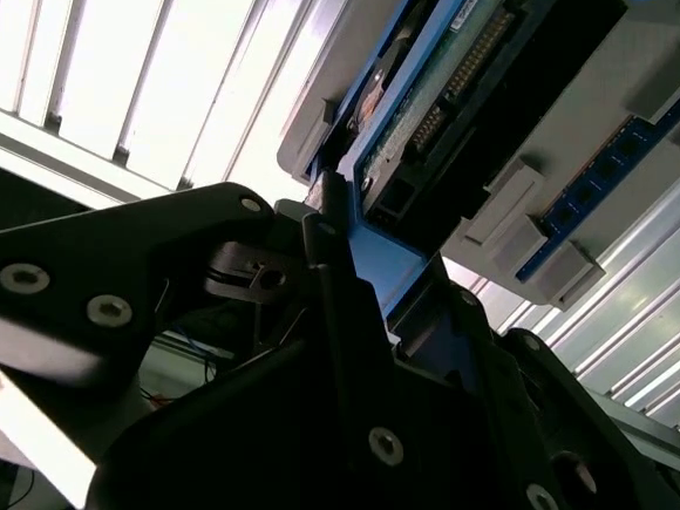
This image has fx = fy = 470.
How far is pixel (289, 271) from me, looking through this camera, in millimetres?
Around 110 mm.

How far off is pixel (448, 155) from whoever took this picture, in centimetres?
Estimated at 10.9 cm.

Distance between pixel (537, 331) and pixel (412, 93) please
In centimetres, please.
Roughly 26.3 cm in a straight line.

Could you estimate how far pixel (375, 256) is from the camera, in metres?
Maybe 0.121 m.

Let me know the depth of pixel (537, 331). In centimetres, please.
I'd say 33.5 cm.

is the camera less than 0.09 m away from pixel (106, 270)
Yes.

